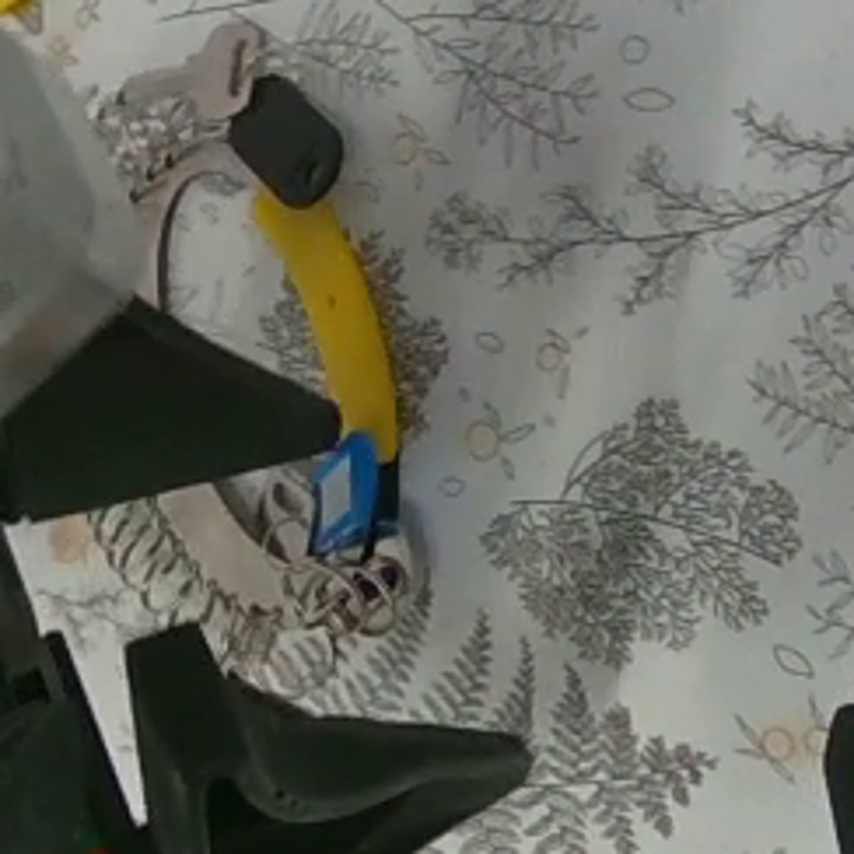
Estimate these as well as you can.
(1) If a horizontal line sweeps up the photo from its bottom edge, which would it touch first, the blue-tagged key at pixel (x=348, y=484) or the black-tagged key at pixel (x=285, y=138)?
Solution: the blue-tagged key
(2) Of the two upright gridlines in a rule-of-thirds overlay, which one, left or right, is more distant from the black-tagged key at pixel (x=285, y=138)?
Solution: right
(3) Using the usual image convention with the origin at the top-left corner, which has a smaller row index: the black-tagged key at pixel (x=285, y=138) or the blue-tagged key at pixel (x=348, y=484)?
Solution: the black-tagged key
